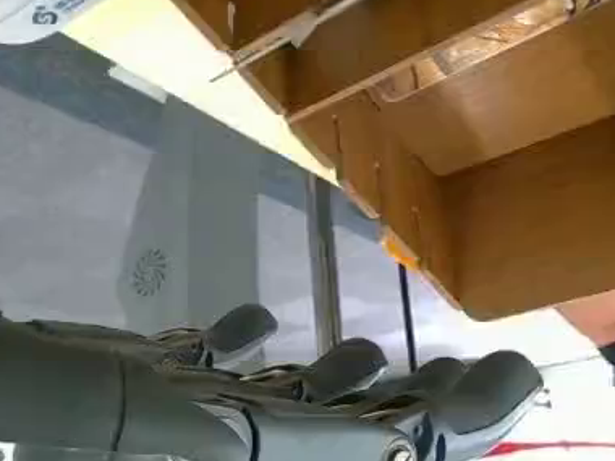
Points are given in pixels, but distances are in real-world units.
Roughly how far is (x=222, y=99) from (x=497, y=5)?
0.209 meters

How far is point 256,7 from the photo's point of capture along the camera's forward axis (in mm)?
192

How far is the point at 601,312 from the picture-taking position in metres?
0.556

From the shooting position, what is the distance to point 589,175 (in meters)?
0.245

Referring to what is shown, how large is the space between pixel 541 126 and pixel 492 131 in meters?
0.018

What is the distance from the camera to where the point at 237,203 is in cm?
139.8

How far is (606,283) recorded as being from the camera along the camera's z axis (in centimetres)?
23.2

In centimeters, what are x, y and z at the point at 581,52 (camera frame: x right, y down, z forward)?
(9.2, -6.0, 22.9)

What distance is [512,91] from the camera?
0.246m

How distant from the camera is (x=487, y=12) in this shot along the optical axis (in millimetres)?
172

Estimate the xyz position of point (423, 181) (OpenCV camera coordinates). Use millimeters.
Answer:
(45, -19, 272)

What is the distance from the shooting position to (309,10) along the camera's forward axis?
0.592ft

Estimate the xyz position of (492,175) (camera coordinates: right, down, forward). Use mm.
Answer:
(72, -21, 268)

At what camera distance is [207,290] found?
50.54 inches
